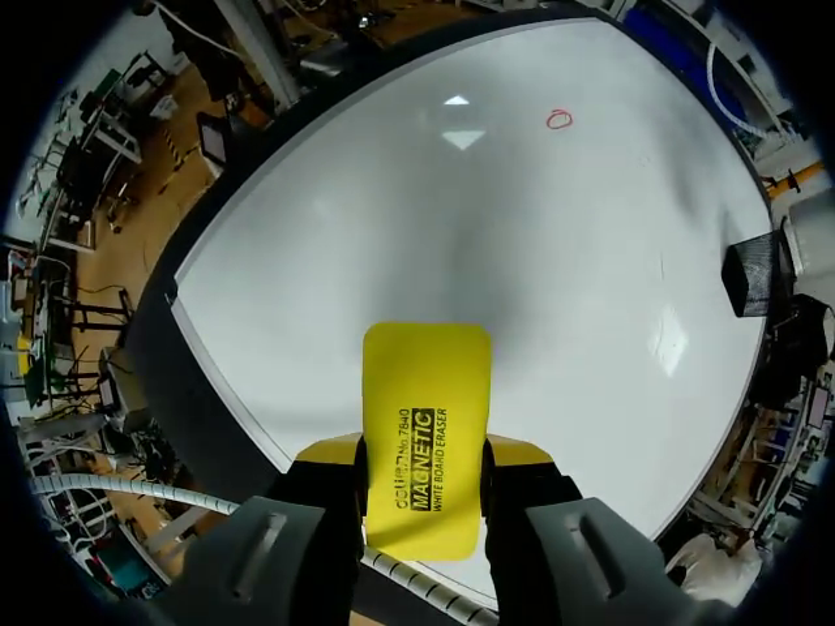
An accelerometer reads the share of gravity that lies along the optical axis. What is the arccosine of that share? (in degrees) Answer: about 5 degrees
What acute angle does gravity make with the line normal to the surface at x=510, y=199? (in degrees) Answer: about 0 degrees
